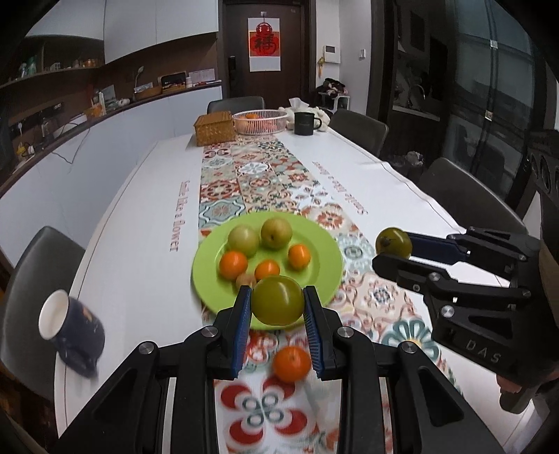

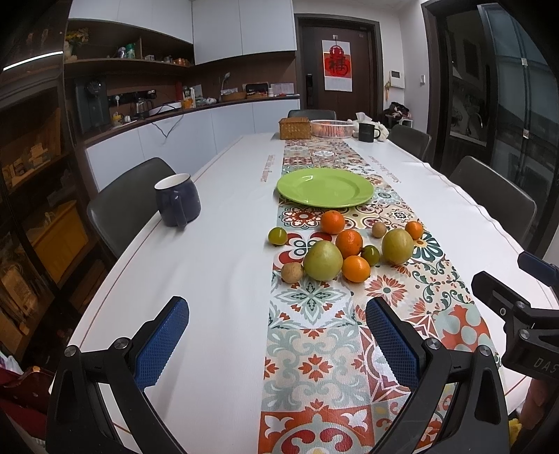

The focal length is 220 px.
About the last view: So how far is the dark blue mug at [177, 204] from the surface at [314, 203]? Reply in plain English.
Somewhere around 25 centimetres.
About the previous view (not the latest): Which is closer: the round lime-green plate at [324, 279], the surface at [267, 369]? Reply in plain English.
The surface at [267, 369] is nearer the lens.
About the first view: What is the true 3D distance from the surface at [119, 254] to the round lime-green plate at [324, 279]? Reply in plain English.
Roughly 38 centimetres.
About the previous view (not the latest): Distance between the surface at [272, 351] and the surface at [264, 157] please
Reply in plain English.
Straight line: 56 centimetres.
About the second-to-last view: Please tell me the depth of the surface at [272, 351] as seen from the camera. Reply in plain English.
22 centimetres.
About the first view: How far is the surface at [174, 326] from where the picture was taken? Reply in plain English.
Somewhere near 24 centimetres.
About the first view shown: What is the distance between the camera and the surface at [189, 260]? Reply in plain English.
Roughly 33 centimetres.
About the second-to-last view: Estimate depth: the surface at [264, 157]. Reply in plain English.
It's roughly 63 centimetres from the lens.
